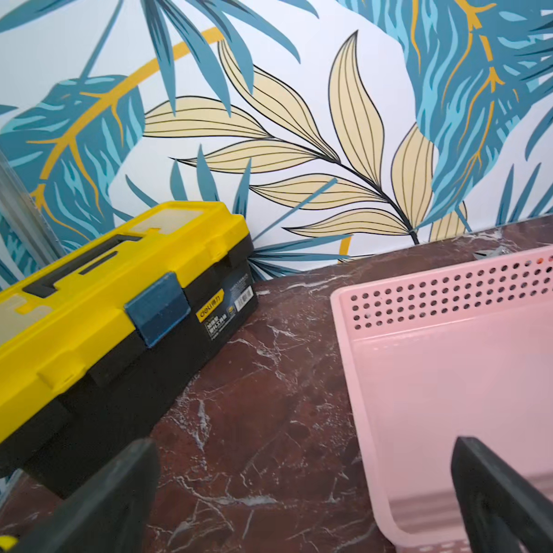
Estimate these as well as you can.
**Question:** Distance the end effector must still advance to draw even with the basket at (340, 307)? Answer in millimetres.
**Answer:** approximately 250mm

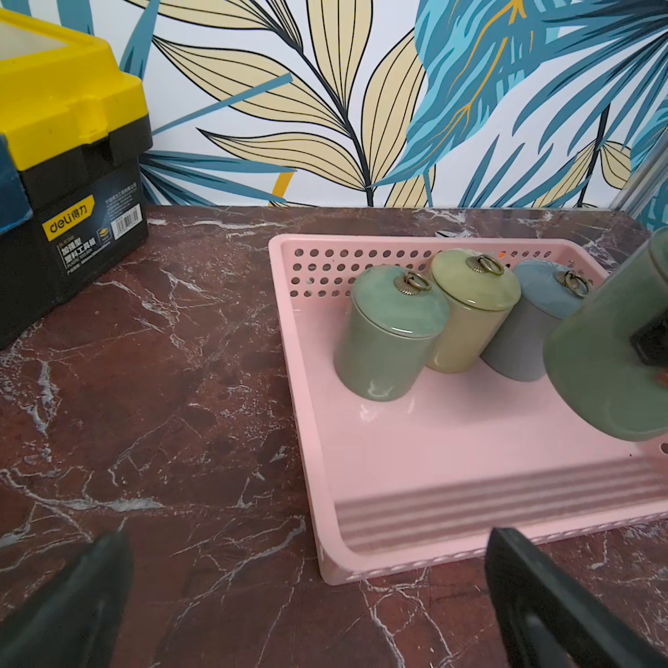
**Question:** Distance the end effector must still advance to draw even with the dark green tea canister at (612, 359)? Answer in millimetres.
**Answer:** approximately 107mm

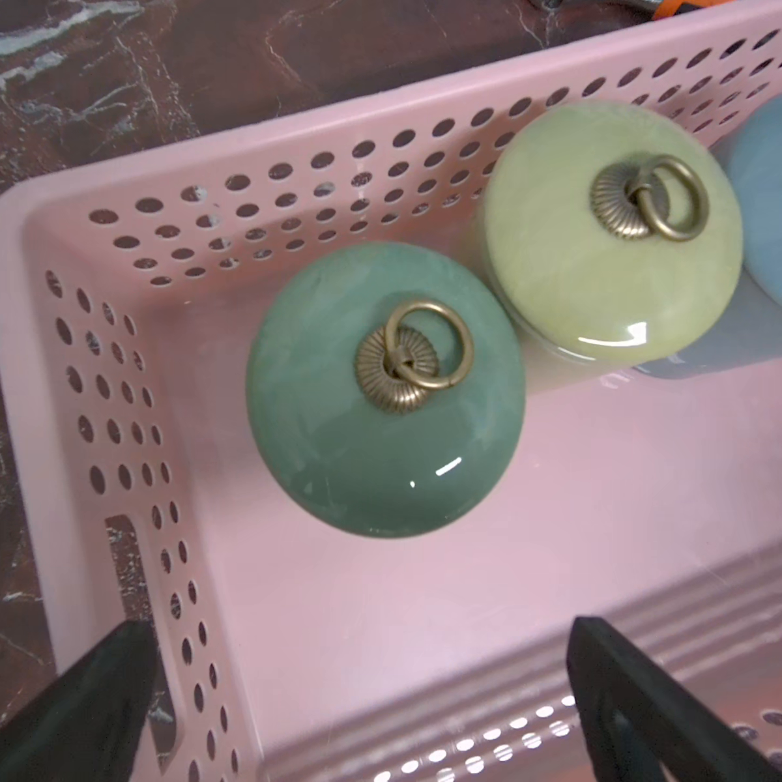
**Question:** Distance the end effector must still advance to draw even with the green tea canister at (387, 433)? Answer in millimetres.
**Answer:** approximately 33mm

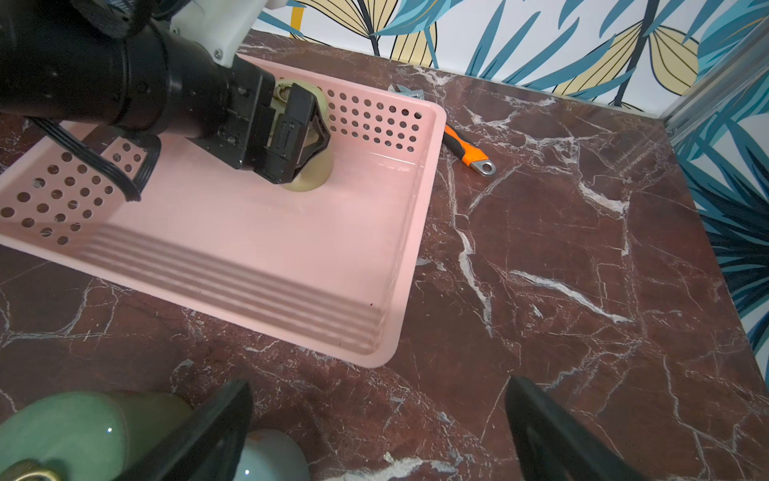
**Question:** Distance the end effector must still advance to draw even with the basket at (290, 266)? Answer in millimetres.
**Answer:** approximately 180mm

